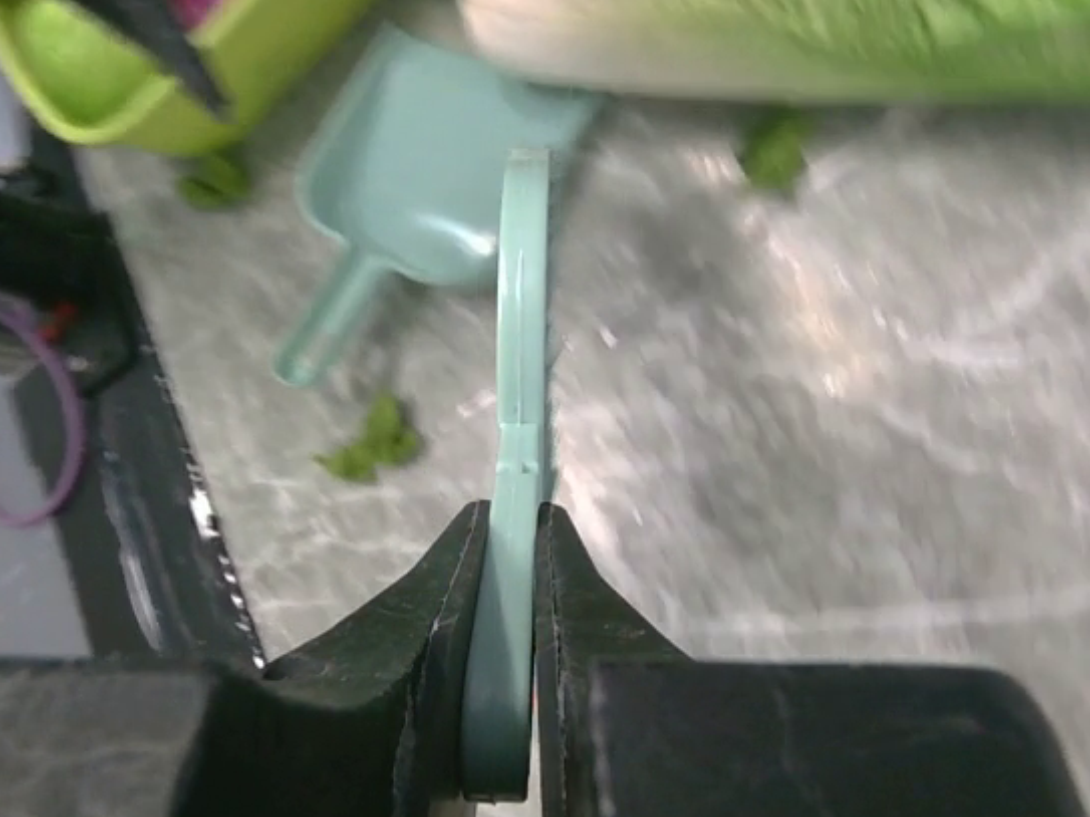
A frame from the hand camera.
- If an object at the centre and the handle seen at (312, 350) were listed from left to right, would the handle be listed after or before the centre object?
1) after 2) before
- 2)
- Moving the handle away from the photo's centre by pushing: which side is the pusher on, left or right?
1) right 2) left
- 1)
